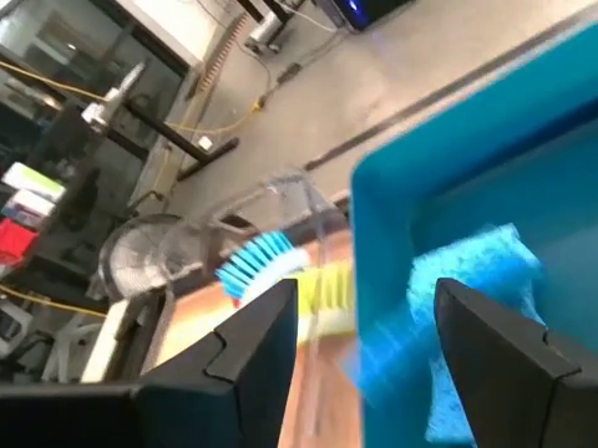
Prompt: From the camera, how far is the bright blue sponge at (475, 264)? [millimetres]
Response: 214 mm

Prompt: how far away is the spot at pixel (90, 62) from the camera in this shot
[millimetres]
Response: 3919 mm

Prompt: How far off is the spot at pixel (379, 133) from whoever took this picture? [millimetres]
Response: 1836 mm

Prompt: What is the distance between the spot at pixel (90, 62) and the spot at pixel (577, 368), measured point to point? [millimetres]
Response: 4601 mm

Prompt: Find the depth of the spot at pixel (363, 248). [millimetres]
Response: 249 mm

